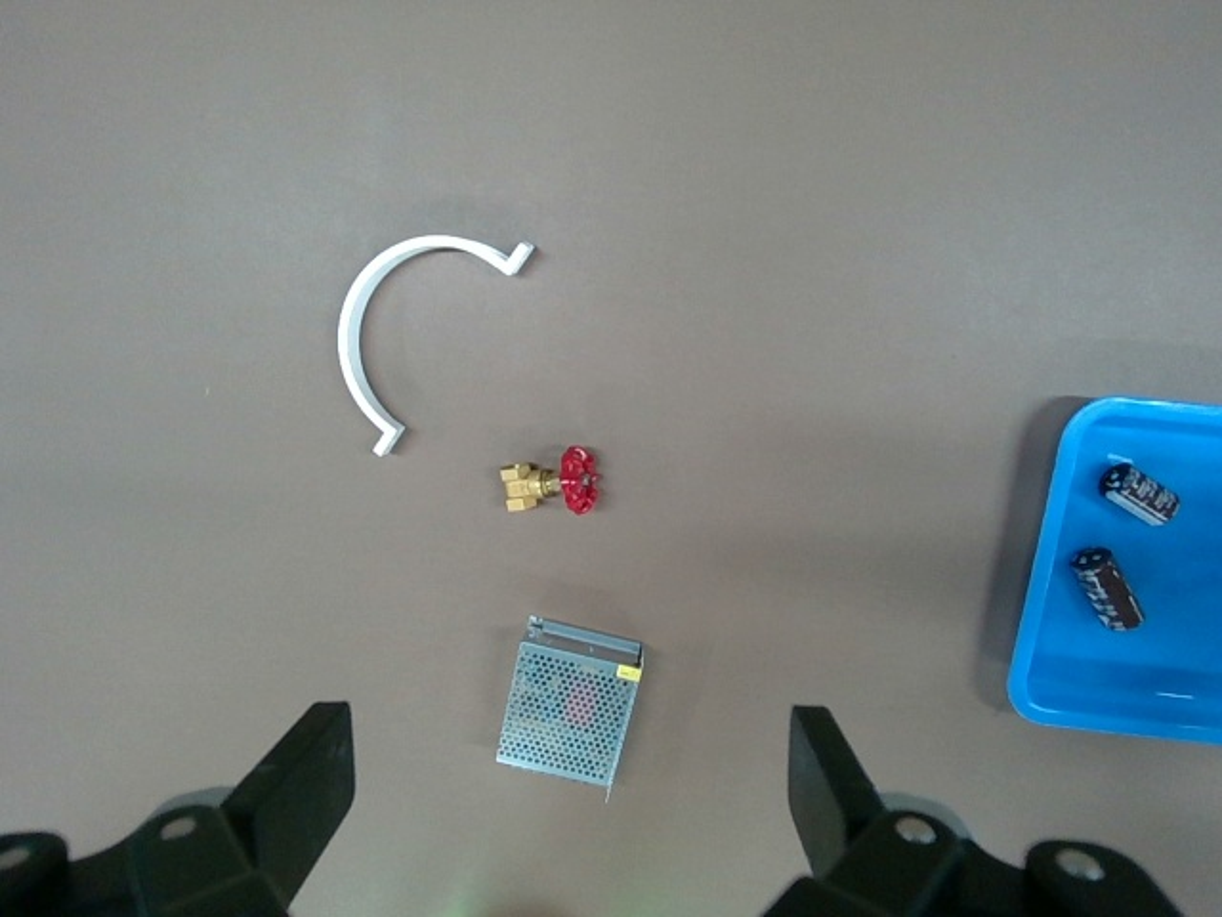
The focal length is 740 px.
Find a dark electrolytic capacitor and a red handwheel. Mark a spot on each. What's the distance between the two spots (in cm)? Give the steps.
Dark electrolytic capacitor: pixel (1117, 610), depth ≈ 56.4 cm
Red handwheel: pixel (579, 467), depth ≈ 55.7 cm
Offset in the image plane ≈ 42.8 cm
Depth offset = 56.4 - 55.7 = 0.7 cm
Straight-line distance = √(offset in the image plane² + depth offset²) = √(42.8² + 0.7²) = 42.8 cm
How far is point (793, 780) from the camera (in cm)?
14.6
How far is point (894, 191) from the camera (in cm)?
54.1
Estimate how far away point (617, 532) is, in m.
0.601
